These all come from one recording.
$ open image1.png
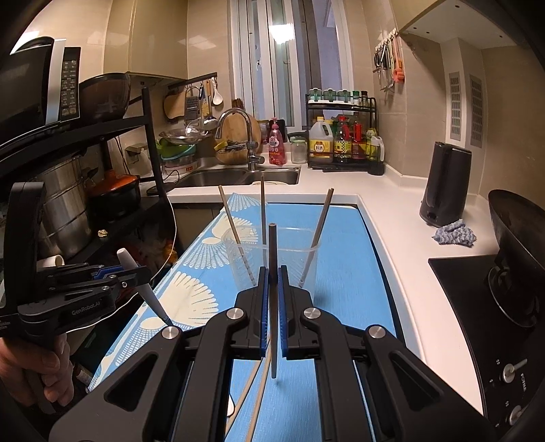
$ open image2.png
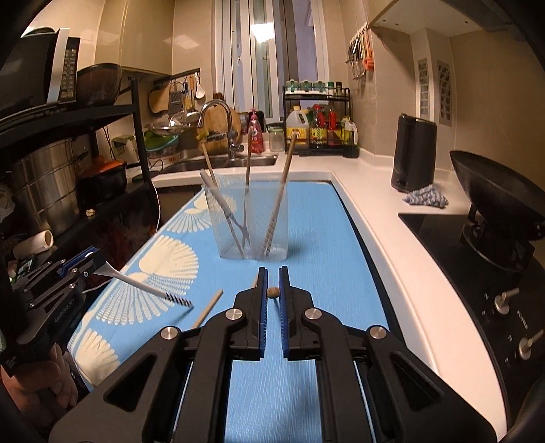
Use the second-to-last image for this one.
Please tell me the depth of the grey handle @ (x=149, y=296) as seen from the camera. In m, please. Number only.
0.191
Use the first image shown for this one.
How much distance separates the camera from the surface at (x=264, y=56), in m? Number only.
1.074
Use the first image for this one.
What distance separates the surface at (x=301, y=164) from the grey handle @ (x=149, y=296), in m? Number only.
1.116
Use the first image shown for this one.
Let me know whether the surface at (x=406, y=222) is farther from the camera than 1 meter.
No
